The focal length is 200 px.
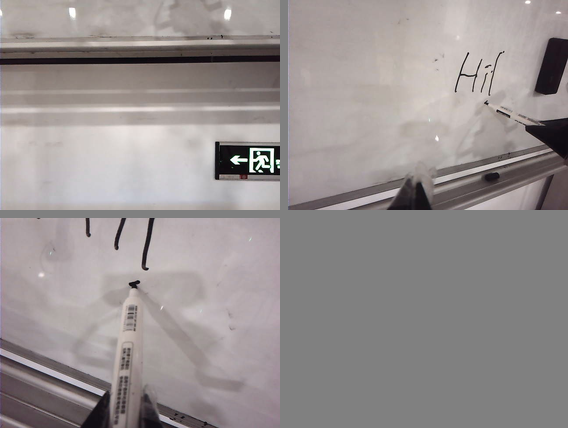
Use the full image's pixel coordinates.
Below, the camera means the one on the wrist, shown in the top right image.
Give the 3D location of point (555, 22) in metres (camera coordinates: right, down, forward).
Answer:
(0.267, -0.180, 0.429)

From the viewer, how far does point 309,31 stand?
0.228 m

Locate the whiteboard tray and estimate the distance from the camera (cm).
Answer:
(463,189), 43.4 cm

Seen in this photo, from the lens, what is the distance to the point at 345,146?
11.86 inches

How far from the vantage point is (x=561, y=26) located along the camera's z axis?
44.6 cm

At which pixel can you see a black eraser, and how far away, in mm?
[551, 65], 451 mm

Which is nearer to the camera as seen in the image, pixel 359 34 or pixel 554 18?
pixel 359 34

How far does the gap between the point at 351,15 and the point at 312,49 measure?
0.202 ft

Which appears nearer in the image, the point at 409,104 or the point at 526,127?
the point at 409,104

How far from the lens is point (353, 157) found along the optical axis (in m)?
0.315

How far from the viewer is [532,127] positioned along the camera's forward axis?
0.344 m

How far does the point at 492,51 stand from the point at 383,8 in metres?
0.210

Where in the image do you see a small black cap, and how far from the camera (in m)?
(491, 177), 0.477 m

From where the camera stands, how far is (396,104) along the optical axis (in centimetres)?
31.7

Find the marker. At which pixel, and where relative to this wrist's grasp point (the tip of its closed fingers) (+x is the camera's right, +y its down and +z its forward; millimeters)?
(512,114), offset (163, -21, 286)

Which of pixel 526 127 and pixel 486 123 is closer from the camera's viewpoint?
pixel 526 127

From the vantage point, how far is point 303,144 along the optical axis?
0.271 metres

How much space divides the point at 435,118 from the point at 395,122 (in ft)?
0.259

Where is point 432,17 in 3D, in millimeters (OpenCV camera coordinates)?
(1, -129, 292)

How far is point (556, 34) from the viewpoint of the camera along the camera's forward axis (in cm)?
44.6

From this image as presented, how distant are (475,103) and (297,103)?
0.979ft
